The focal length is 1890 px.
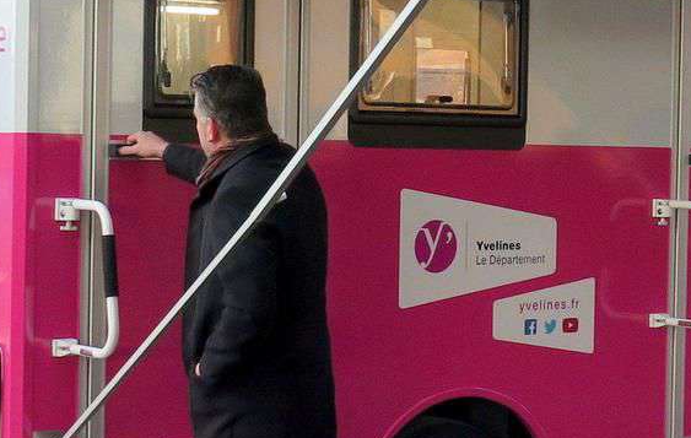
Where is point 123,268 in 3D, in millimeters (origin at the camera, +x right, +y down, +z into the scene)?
(-687, 153, 5945)

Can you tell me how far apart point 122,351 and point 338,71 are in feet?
3.91

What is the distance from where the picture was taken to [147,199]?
19.6ft

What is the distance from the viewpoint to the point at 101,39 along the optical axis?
585 cm

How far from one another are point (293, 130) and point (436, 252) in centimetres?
71

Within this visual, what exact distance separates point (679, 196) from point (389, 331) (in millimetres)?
1401

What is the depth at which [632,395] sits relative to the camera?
7.07 metres

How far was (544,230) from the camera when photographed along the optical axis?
6.82 meters

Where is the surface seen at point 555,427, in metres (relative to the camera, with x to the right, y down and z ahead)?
(0.77, 0.76, 6.87)

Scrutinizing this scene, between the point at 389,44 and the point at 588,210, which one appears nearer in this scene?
the point at 389,44

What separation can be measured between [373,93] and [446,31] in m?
0.38

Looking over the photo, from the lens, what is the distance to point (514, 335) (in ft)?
22.2

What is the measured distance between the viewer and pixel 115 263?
230 inches

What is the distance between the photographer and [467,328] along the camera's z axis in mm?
6646

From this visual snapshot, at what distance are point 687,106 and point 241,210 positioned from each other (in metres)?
2.52

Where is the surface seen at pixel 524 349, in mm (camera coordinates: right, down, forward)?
(645, 470, 6778)

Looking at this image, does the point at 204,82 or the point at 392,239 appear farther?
the point at 392,239

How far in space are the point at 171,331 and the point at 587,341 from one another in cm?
171

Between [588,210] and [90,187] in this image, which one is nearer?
[90,187]

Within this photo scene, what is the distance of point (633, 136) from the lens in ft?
23.1

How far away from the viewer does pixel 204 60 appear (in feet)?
19.9
